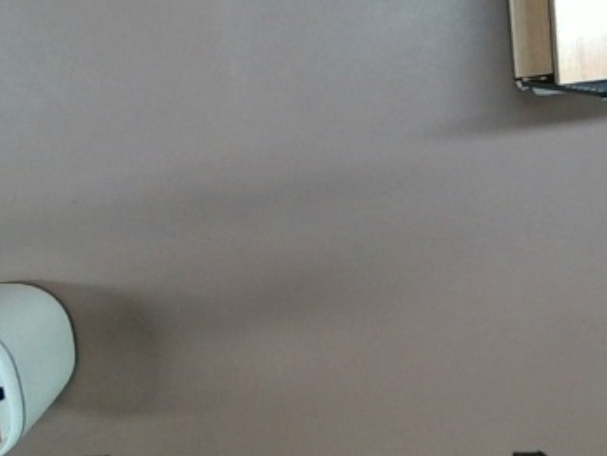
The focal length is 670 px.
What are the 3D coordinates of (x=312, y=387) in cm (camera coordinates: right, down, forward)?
(1.0, 16.4, 69.6)

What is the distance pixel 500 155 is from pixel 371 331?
0.708 ft

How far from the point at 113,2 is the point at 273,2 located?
0.148 m

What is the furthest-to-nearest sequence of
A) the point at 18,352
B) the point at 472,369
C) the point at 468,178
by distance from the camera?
the point at 472,369 → the point at 468,178 → the point at 18,352

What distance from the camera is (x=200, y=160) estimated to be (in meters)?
0.654

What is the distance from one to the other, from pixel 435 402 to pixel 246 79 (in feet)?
1.234

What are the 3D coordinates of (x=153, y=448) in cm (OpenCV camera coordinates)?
(-15.8, 23.4, 73.2)

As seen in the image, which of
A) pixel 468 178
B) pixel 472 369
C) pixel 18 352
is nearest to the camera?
pixel 18 352

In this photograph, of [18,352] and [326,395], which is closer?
[18,352]

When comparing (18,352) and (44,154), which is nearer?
(18,352)

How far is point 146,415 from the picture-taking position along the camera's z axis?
0.723 metres

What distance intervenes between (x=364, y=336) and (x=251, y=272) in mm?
131

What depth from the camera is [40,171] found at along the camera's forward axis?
0.673 metres

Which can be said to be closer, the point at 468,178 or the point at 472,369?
the point at 468,178

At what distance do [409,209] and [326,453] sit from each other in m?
0.277

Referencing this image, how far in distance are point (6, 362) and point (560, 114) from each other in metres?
0.531

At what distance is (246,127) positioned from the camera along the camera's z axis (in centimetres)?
64.2

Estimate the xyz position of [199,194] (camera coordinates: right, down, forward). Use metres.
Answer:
(-0.100, -0.033, 0.661)

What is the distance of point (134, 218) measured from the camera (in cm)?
67.4

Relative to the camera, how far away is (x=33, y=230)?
0.688m

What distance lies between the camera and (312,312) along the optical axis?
677mm

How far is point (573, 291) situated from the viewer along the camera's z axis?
644 millimetres

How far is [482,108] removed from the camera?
2.012ft
